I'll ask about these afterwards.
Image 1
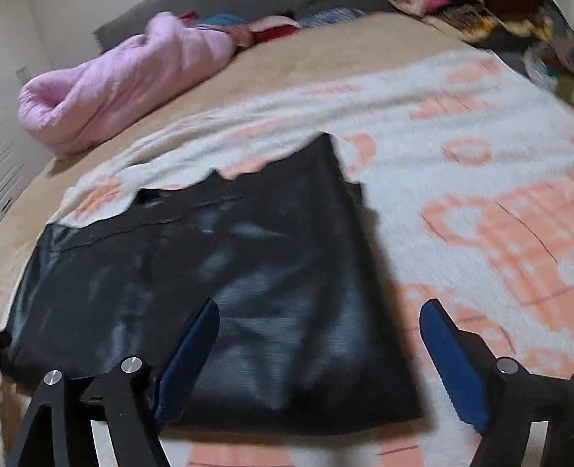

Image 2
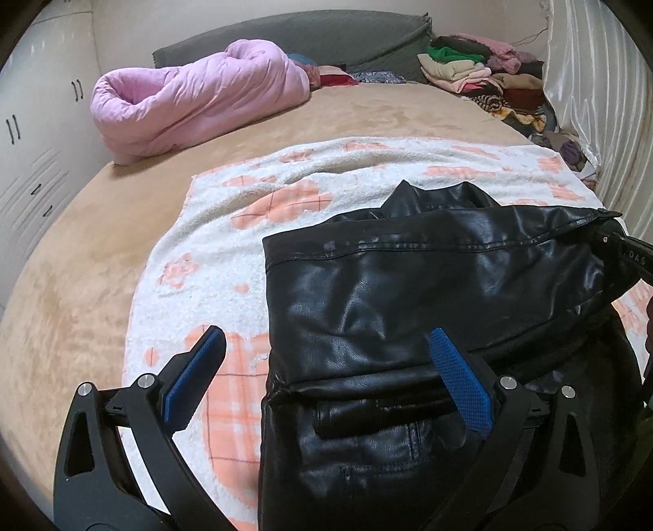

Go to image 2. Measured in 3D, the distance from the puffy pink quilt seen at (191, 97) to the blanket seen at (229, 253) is 0.629m.
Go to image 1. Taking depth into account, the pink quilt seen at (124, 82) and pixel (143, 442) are 1.102m apart.
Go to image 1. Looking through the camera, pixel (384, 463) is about 0.132m away.
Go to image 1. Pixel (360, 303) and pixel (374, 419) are 0.065m apart.
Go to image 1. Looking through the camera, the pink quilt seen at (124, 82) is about 0.839m away.
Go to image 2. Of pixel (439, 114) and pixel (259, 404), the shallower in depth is pixel (259, 404).
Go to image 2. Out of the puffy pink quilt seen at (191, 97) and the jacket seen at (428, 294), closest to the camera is the jacket.
